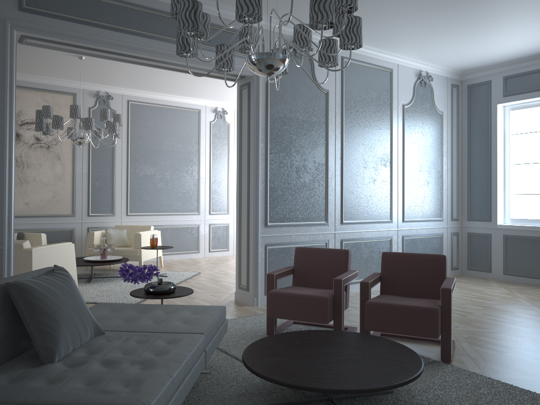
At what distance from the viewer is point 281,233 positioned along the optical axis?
4.62m

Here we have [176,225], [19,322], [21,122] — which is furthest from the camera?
[176,225]

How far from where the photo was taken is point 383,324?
2923mm

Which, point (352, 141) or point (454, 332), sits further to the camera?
point (352, 141)

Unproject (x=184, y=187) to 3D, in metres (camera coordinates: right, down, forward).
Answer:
(-1.46, -0.11, 7.98)

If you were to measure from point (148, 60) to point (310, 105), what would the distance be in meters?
1.71

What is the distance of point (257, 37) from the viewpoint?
2640mm

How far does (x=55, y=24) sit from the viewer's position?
343cm

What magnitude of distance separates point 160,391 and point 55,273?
2.75 feet

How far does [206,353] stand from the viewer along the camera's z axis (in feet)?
7.29

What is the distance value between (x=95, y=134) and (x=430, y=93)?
437cm

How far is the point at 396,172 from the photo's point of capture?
5627 mm

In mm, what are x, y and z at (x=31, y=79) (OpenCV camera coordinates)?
(-3376, -1626, 6614)

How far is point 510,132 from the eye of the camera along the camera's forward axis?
19.9 feet

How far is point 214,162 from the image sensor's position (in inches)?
327

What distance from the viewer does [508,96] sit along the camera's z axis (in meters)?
5.90

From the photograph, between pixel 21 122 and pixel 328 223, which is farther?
pixel 21 122

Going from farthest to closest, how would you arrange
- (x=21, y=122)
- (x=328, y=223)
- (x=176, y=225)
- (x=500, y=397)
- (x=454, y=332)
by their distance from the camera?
(x=176, y=225) → (x=21, y=122) → (x=328, y=223) → (x=454, y=332) → (x=500, y=397)

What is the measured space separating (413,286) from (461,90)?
13.4 ft

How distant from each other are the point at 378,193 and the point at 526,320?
6.71 feet

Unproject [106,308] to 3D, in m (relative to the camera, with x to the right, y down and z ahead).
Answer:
(-0.95, 0.67, 2.74)

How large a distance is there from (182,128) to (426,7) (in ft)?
15.7

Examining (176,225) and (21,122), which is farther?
(176,225)
